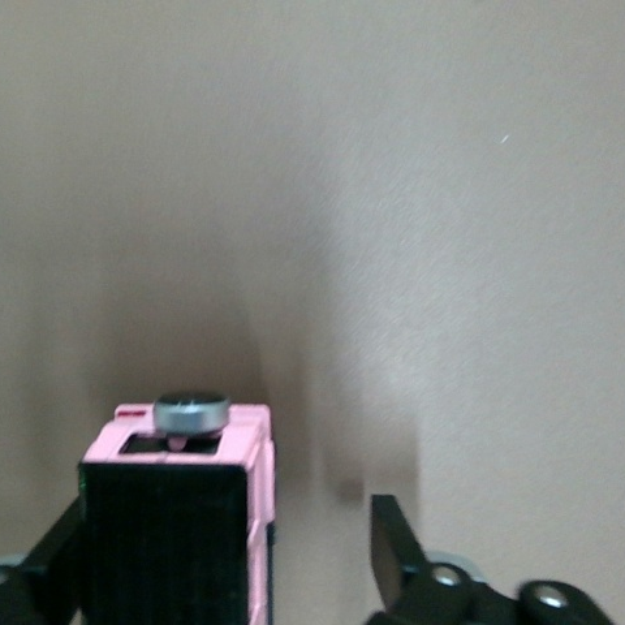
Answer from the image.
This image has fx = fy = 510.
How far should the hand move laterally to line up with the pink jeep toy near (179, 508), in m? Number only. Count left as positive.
+0.010
